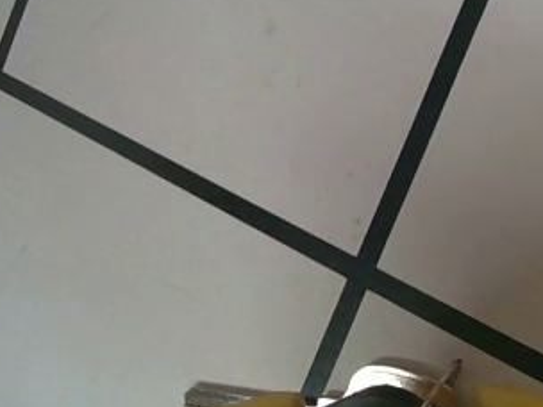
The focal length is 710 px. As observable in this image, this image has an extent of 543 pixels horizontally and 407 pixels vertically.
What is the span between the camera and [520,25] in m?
0.106

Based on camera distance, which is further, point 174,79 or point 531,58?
point 174,79

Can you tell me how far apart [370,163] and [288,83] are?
22 millimetres

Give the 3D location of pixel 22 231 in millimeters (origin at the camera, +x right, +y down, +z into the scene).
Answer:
(-53, 6, 160)

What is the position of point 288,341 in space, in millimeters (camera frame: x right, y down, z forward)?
(3, 24, 126)

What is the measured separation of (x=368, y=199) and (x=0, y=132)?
90 mm

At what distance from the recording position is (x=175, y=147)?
0.460ft

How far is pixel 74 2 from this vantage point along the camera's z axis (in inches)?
6.12

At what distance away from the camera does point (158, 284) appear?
141 mm

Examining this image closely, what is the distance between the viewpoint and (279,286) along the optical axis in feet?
0.417

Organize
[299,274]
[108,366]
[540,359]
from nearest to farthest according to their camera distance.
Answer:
[540,359] < [299,274] < [108,366]

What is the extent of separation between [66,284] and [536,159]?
0.323 feet

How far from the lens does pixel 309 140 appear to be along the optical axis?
4.92 inches

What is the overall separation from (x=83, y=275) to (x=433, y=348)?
0.075m

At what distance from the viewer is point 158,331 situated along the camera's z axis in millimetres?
141

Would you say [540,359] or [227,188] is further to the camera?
[227,188]

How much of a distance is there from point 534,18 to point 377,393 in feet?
0.209

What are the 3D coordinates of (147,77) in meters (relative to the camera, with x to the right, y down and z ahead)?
(-0.024, -0.025, 0.144)

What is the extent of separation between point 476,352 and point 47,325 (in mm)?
91

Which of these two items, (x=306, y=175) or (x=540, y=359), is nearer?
(x=540, y=359)

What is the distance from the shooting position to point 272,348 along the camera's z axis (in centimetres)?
12.7

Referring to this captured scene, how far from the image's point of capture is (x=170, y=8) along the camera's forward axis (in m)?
0.142

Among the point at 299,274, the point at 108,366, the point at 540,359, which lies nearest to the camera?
the point at 540,359
